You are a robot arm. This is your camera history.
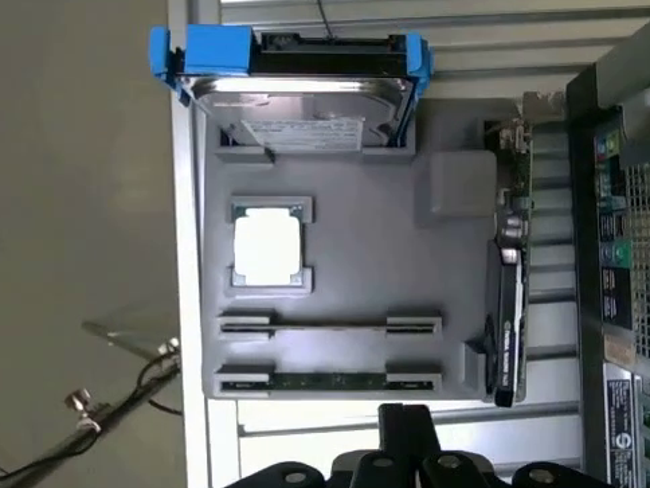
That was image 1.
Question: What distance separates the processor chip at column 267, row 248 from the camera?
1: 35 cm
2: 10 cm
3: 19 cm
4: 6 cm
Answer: 1

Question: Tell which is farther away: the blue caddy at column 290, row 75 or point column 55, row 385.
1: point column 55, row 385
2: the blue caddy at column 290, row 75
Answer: 1

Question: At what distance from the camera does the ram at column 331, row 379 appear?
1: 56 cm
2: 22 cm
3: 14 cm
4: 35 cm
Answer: 4

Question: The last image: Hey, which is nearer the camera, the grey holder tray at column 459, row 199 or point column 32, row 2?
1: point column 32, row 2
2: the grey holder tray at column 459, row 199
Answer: 2

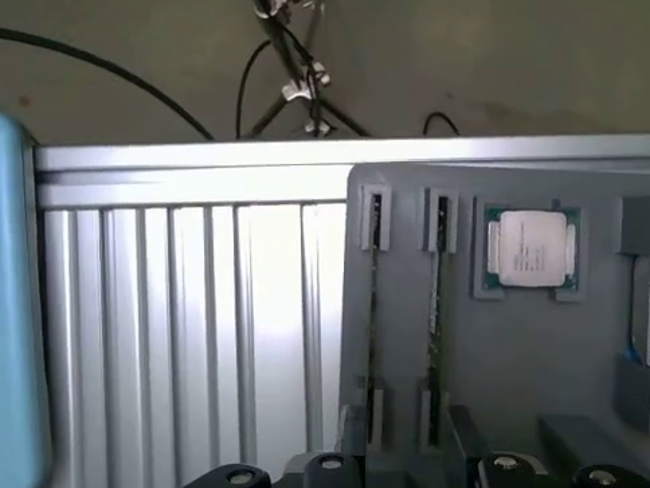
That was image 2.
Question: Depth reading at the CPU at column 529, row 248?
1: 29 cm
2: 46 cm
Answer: 1

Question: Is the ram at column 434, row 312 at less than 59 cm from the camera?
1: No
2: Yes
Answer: 2

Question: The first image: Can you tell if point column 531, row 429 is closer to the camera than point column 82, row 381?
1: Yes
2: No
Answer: 1

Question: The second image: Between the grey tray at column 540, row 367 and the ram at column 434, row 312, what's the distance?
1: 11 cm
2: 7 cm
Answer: 2

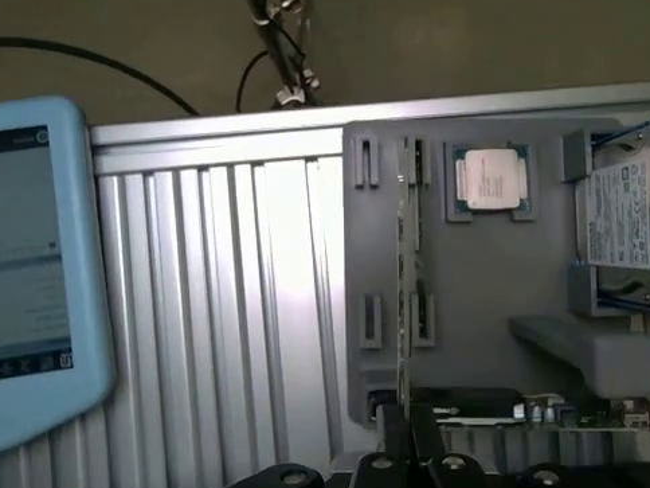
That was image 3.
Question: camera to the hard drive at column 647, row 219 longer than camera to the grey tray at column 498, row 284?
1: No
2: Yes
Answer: 1

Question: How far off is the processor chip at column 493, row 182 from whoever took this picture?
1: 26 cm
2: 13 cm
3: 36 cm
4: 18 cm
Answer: 3

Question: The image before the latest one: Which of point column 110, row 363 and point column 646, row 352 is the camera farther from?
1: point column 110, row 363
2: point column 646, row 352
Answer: 1

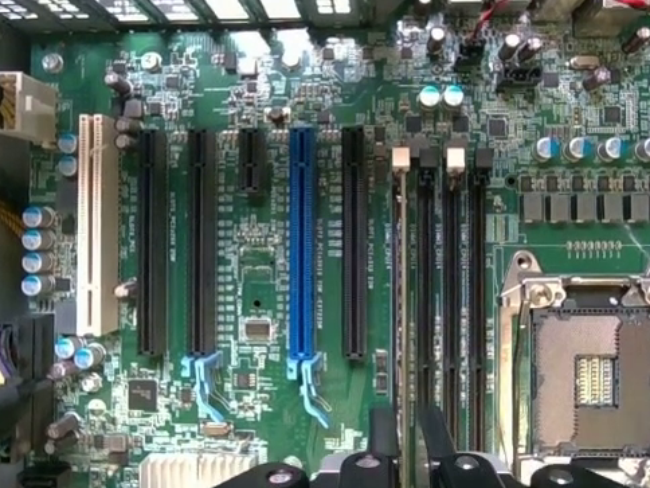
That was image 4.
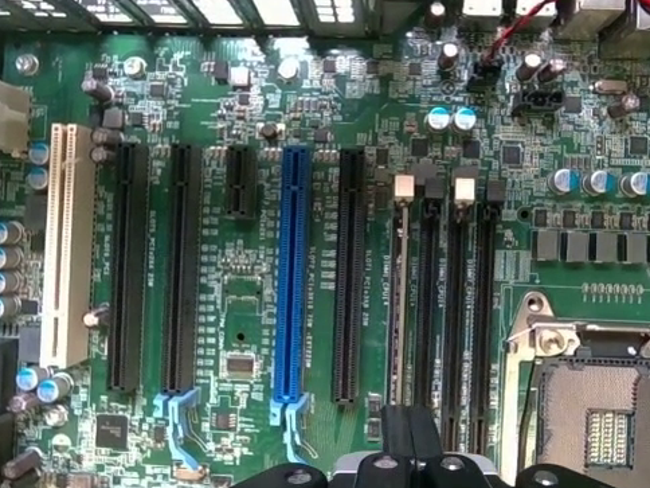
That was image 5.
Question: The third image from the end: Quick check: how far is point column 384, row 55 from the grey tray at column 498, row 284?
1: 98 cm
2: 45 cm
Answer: 1

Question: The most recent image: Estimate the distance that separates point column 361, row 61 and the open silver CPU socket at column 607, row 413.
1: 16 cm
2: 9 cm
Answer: 1

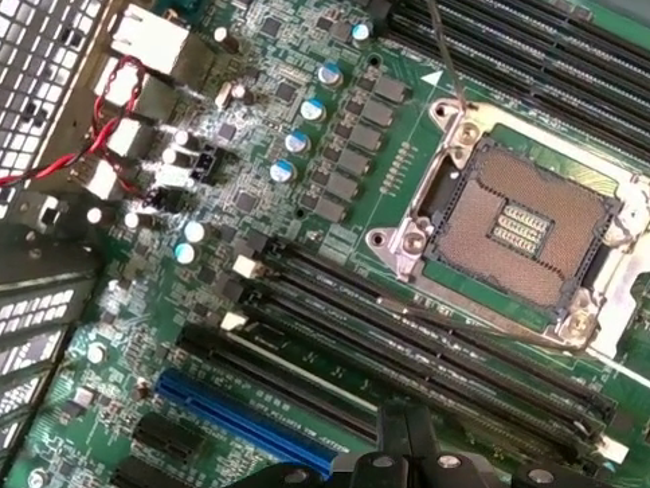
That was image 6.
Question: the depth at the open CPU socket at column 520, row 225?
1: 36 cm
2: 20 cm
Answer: 2

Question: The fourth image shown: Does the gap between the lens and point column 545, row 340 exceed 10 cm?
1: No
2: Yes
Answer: 2

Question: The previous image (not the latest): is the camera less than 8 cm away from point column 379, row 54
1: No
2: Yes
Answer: 1

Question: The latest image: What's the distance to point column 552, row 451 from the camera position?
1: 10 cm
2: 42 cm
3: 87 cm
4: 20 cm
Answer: 4

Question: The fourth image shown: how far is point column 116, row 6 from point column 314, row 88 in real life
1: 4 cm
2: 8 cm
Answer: 2

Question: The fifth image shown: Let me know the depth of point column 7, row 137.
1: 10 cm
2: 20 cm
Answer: 2

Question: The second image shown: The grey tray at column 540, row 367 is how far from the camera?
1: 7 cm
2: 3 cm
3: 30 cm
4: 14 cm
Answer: 3

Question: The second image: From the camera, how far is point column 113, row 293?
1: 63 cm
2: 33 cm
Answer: 2

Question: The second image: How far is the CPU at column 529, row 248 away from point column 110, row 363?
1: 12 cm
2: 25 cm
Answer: 2

